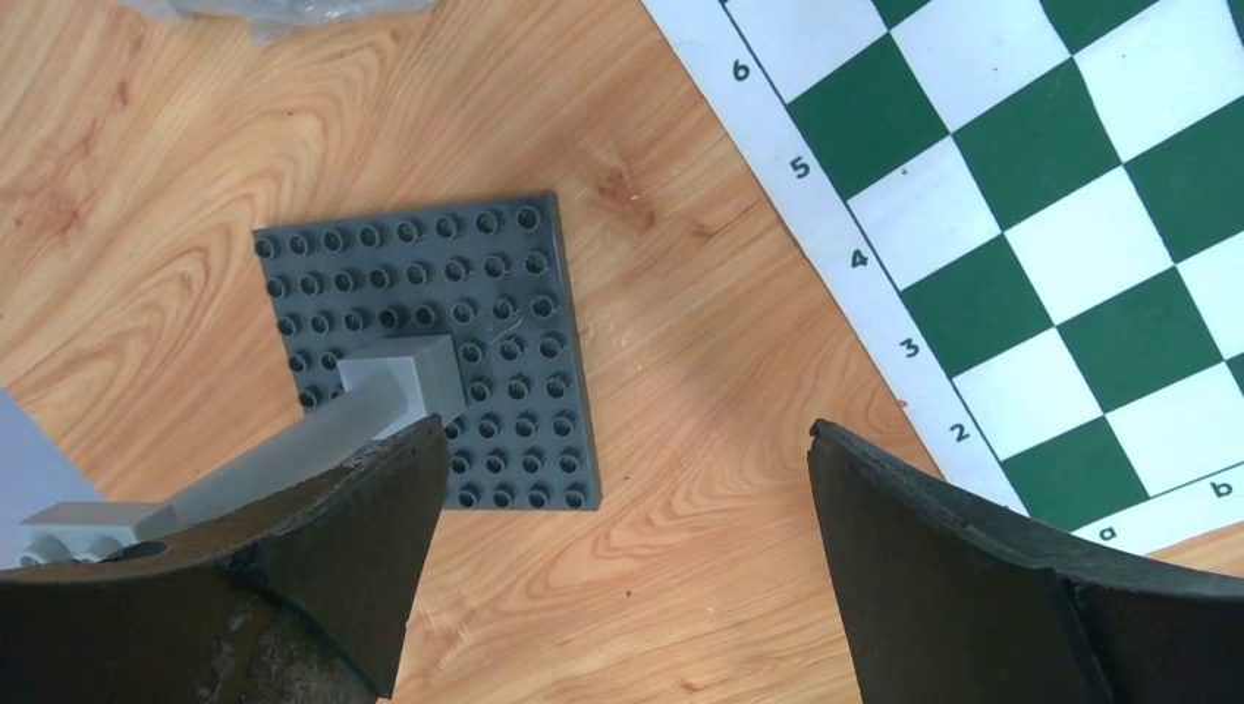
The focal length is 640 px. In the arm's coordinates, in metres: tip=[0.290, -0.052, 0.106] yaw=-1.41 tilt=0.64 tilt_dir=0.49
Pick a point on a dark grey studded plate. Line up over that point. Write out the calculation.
Dark grey studded plate: at (451, 270)
Spot straight below the gripper: (687, 334)
Offset right in the picture: about -0.089 m
Offset up in the picture: about 0.022 m
Picture right, in the arm's axes = (cos(yaw), sin(yaw)) = (cos(-1.41), sin(-1.41)) = (0.160, -0.987)
Picture up, in the arm's axes = (-sin(yaw), cos(yaw)) = (0.987, 0.160)
Move = offset right * picture right + offset up * picture up = -0.089 * (0.160, -0.987) + 0.022 * (0.987, 0.160) = (0.007, 0.091) m
Goal = tip + move = (0.290, -0.052) + (0.007, 0.091) = (0.297, 0.039) m
Distance to move = sqrt(0.007^2 + 0.091^2) = 0.091 m
Lined up to begin with (within 0.02 m)? 0.091 >= 0.02, so no
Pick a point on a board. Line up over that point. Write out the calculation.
Board: at (990, 145)
Spot straight below the gripper: (687, 334)
Offset right in the picture: about 0.093 m
Offset up in the picture: about 0.069 m
Picture right, in the arm's axes = (cos(yaw), sin(yaw)) = (cos(-1.41), sin(-1.41)) = (0.160, -0.987)
Picture up, in the arm's axes = (-sin(yaw), cos(yaw)) = (0.987, 0.160)
Move = offset right * picture right + offset up * picture up = 0.093 * (0.160, -0.987) + 0.069 * (0.987, 0.160) = (0.083, -0.081) m
Goal = tip + move = (0.290, -0.052) + (0.083, -0.081) = (0.373, -0.133) m
Distance to move = sqrt(0.083^2 + (-0.081)^2) = 0.116 m
Lined up to begin with (within 0.02 m)? 0.116 >= 0.02, so no
